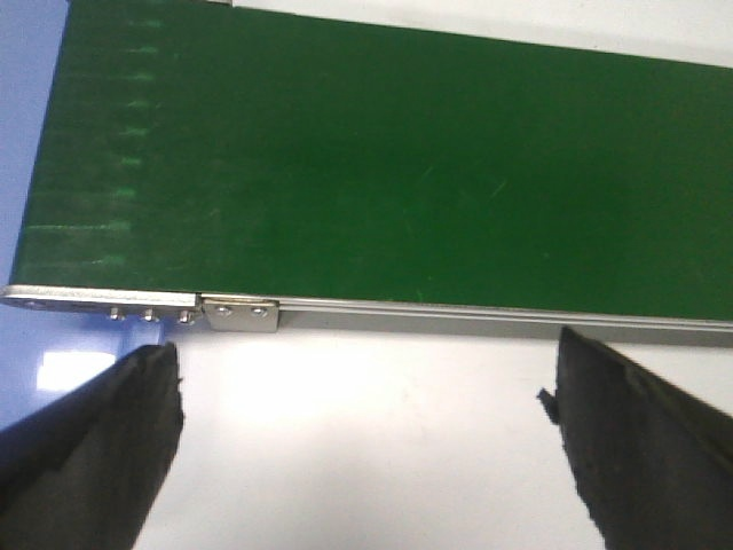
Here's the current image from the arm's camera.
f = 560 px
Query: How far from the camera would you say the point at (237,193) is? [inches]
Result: Approx. 10.3 inches
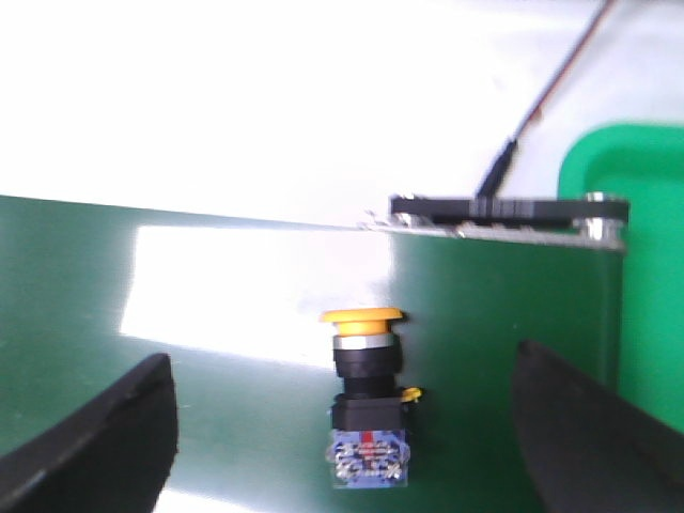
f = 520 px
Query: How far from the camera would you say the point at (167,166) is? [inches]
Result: Approx. 14.4 inches
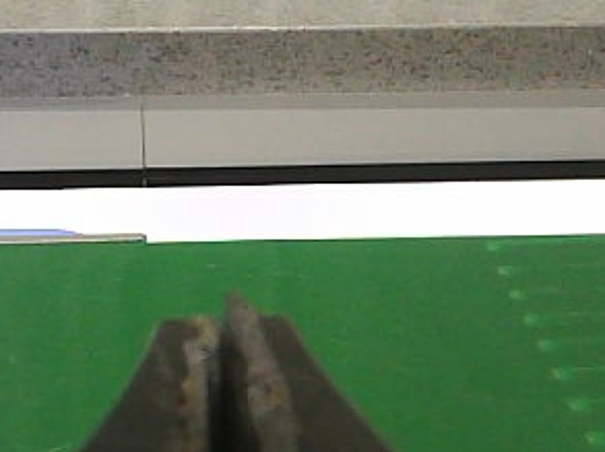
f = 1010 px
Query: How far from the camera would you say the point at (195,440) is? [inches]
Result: Approx. 3.6 inches
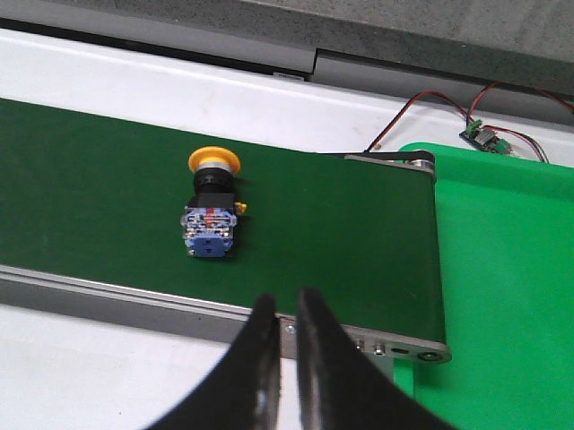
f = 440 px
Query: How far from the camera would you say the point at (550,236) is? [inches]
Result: Approx. 16.8 inches
